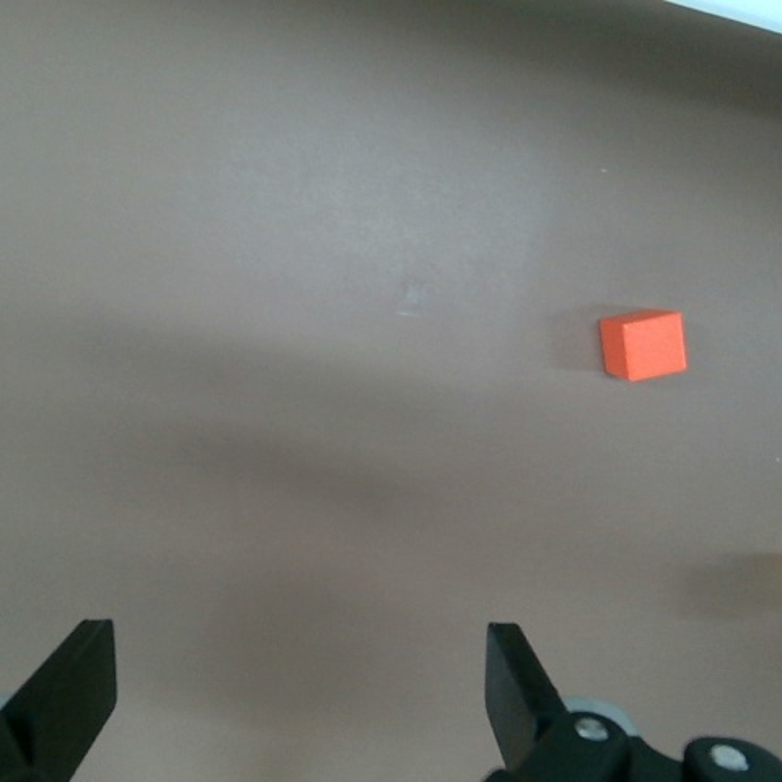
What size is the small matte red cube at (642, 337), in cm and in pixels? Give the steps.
Real span: about 5.5 cm
Endpoints: (639, 312), (648, 378)
Span in the image = sqrt((648 - 639)^2 + (378 - 312)^2) = 67 px
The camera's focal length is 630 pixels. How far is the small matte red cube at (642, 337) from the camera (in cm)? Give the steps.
Distance = focal length * real span / span in the image = 630 * 5.5 / 67 = 51.7 cm
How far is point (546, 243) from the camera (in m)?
0.540
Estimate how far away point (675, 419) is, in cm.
57.4
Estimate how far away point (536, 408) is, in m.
0.569
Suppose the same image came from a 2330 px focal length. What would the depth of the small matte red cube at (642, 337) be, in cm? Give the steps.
Distance = focal length * real span / span in the image = 2330 * 5.5 / 67 = 191.3 cm
